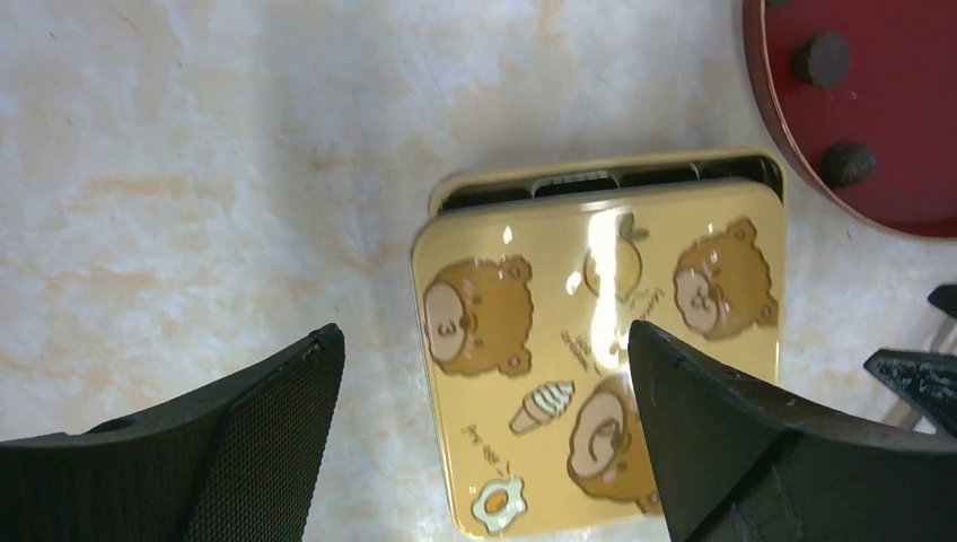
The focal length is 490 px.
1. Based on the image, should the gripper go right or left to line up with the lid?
Right
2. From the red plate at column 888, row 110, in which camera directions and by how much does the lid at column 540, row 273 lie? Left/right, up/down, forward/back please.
0.228 m to the left, 0.103 m down, 0.076 m back
